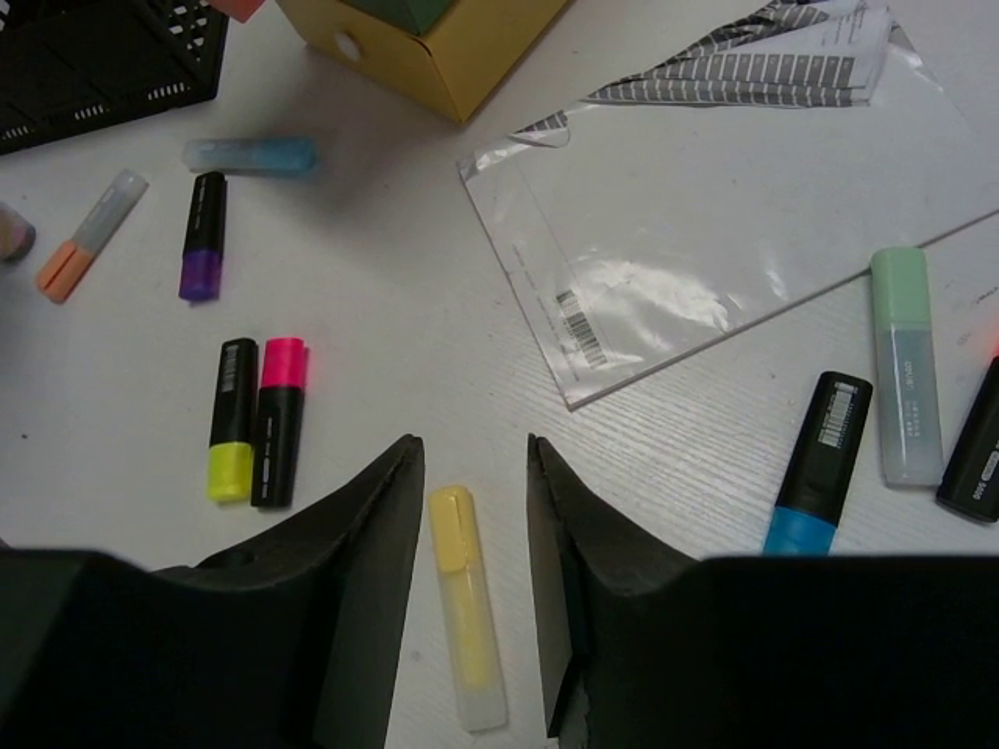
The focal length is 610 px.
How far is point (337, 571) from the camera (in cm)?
7.3
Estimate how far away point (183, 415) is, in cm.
40.7
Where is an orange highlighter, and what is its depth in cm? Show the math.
Pixel: (56, 280)
Edges: (45, 296), (134, 174)
Apparent span = √((134 - 45)² + (296 - 174)²) = 151 px
True span ≈ 11.7 cm
Depth = focal length · true span / apparent span = 610 · 11.7 / 151 = 47.3 cm
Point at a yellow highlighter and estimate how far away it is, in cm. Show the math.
Pixel: (479, 693)
Edges: (444, 612), (489, 605)
Apparent span = √((489 - 444)² + (612 - 605)²) = 46 px
True span ≈ 2.3 cm
Depth = focal length · true span / apparent span = 610 · 2.3 / 46 = 30.5 cm
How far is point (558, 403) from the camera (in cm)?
34.1
